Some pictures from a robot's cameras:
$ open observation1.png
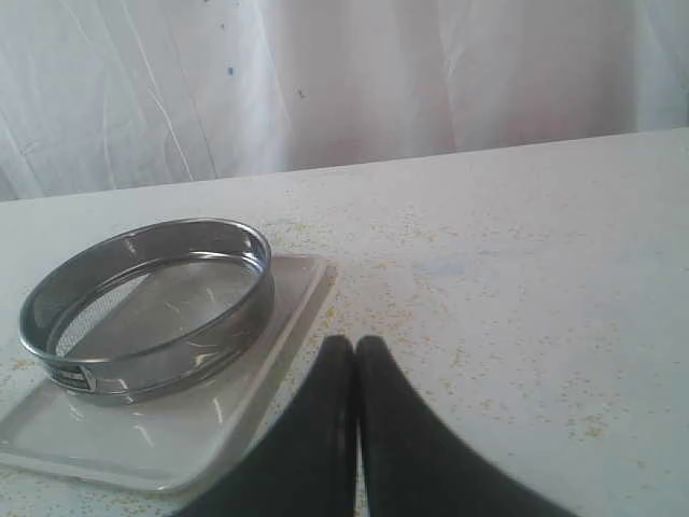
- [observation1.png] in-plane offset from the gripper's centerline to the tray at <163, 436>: 120 millimeters to the left, 177 millimeters down
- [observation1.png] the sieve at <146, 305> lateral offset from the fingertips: 183 millimeters to the left
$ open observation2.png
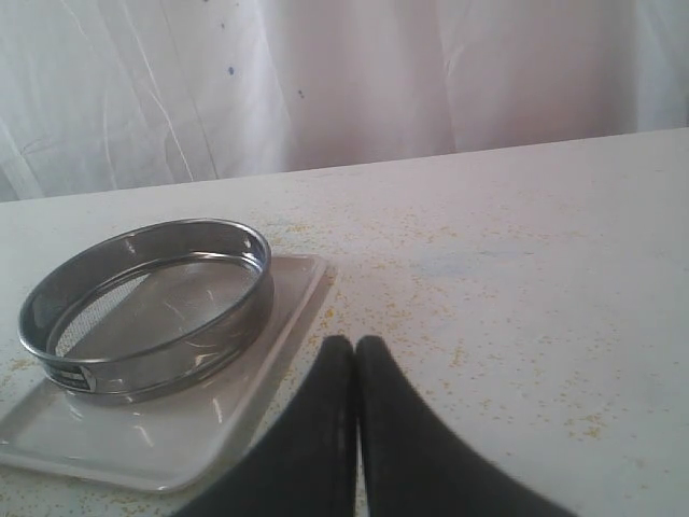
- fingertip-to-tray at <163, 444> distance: 283 millimeters
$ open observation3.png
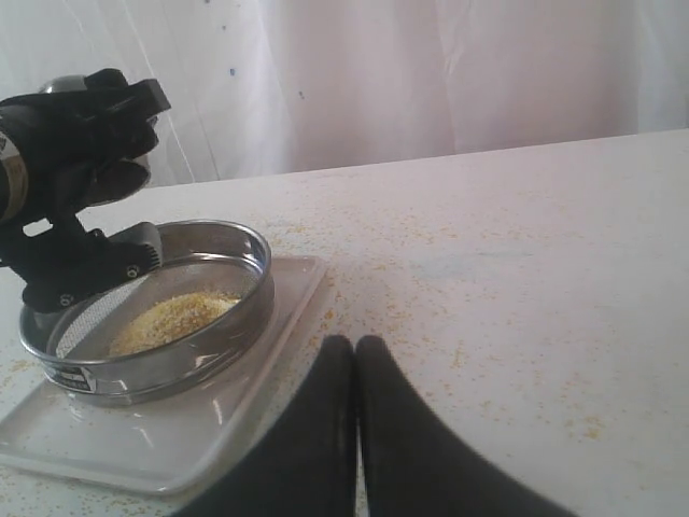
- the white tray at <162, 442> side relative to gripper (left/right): left
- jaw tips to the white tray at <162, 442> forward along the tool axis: 187 millimeters
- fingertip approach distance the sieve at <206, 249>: 407 millimeters
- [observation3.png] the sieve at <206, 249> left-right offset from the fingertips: 137 millimeters to the left
